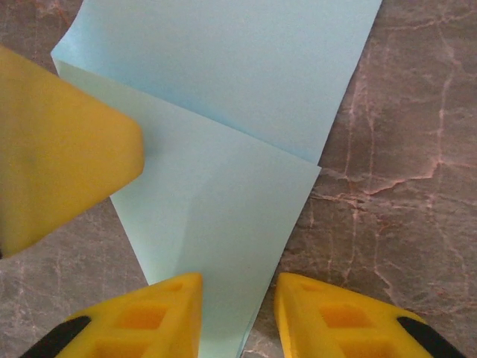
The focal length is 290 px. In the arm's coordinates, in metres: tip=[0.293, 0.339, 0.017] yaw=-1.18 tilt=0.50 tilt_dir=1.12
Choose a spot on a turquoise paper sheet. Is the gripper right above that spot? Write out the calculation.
Turquoise paper sheet: at (232, 86)
Where the gripper would land: (242, 286)
Offset right in the picture ~ -0.004 m
Offset up in the picture ~ 0.062 m
Picture right, in the arm's axes = (cos(yaw), sin(yaw)) = (cos(-1.18), sin(-1.18)) = (0.381, -0.925)
Picture up, in the arm's axes = (-sin(yaw), cos(yaw)) = (0.925, 0.381)
Move = offset right * picture right + offset up * picture up = -0.004 * (0.381, -0.925) + 0.062 * (0.925, 0.381) = (0.056, 0.027) m
Goal = tip + move = (0.293, 0.339) + (0.056, 0.027) = (0.349, 0.366) m
Distance to move = sqrt(0.056**2 + 0.027**2) = 0.062 m
Lined up (within 0.02 m)? 0.062 >= 0.02, so no
